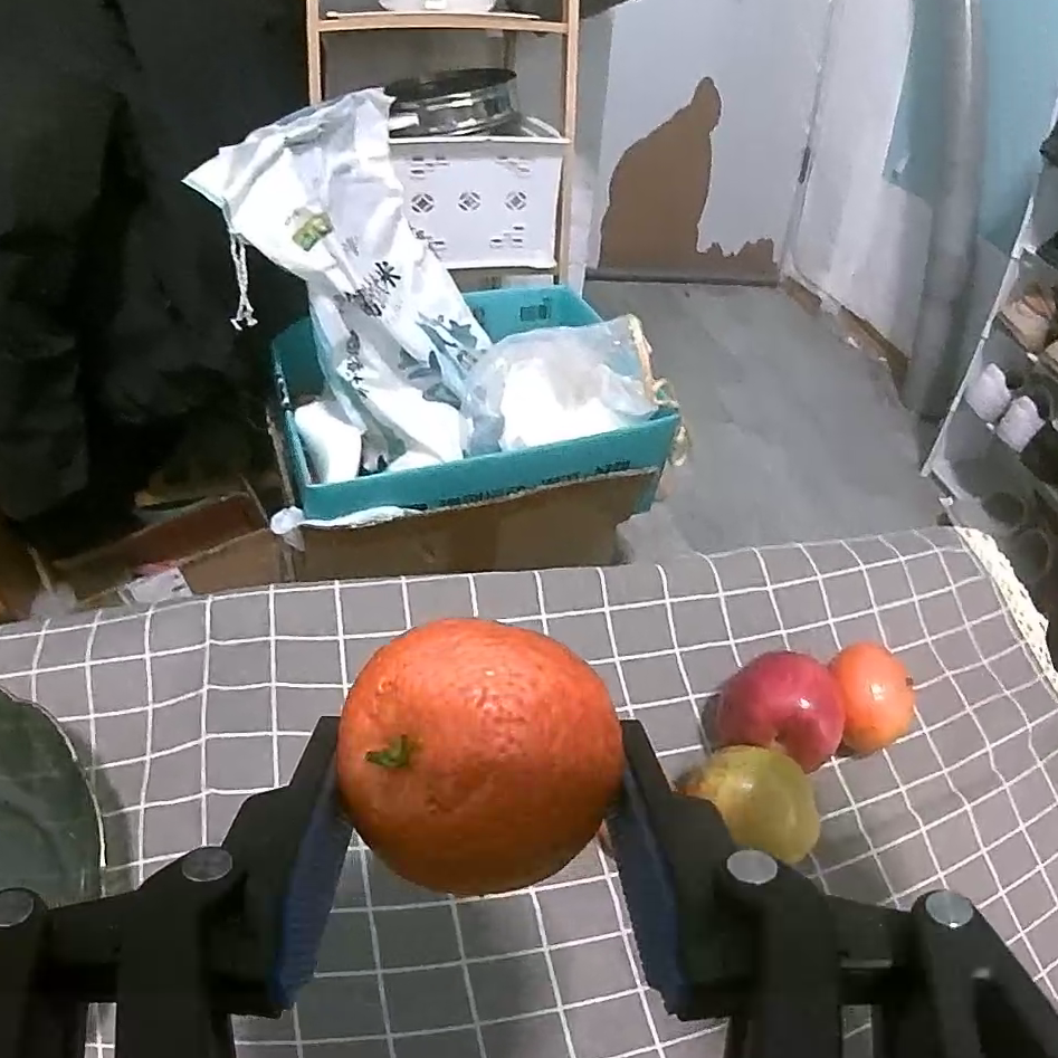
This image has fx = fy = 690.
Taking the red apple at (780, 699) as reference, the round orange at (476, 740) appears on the left side in the photo.
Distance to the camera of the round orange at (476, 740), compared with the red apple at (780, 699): closer.
